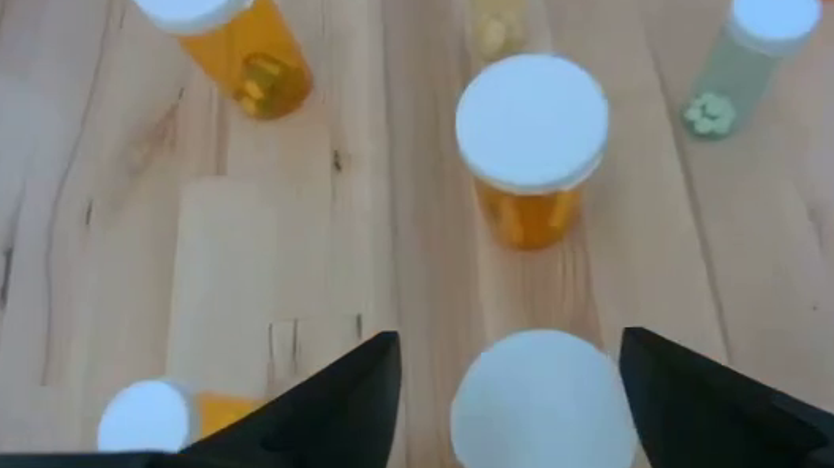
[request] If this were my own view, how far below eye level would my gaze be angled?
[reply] 67°.
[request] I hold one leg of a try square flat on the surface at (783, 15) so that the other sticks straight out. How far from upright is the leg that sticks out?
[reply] 4°.
